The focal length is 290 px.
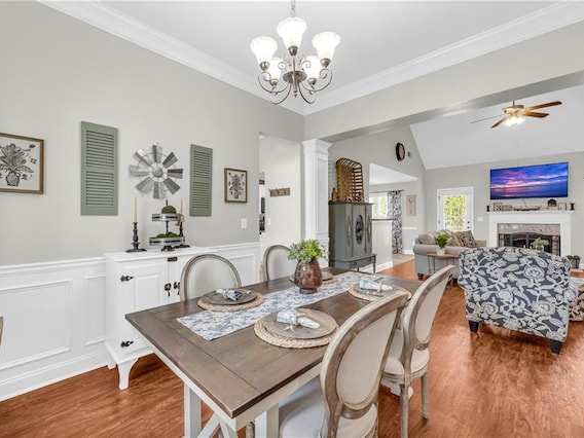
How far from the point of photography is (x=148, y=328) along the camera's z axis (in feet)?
4.23

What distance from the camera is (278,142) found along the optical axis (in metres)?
4.35

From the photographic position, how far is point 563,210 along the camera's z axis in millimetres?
6983

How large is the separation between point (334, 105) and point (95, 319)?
3.53 metres

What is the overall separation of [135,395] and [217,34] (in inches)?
119

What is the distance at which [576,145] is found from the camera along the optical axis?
6895 millimetres

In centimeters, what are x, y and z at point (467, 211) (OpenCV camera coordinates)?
(496, -22, 840)

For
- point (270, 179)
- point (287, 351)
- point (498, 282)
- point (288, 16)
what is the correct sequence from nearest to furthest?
1. point (287, 351)
2. point (288, 16)
3. point (498, 282)
4. point (270, 179)

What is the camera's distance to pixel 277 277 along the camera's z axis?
2498mm

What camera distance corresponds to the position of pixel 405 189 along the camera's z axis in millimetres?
9064

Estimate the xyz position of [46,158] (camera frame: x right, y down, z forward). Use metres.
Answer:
(-1.79, -0.44, 2.01)

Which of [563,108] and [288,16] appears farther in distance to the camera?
[563,108]

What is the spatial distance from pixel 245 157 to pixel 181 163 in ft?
2.76

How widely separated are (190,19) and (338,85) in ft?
6.21

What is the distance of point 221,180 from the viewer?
3167 millimetres

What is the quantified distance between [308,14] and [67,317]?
10.1 ft

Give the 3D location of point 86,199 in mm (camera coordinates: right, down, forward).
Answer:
(-1622, -150, 2186)

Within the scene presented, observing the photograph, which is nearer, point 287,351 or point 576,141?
point 287,351

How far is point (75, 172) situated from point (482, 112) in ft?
25.1

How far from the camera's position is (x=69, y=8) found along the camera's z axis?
2094mm

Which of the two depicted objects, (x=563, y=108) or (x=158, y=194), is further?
(x=563, y=108)

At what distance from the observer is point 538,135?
6995 millimetres

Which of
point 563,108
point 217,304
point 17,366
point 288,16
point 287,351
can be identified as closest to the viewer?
point 287,351
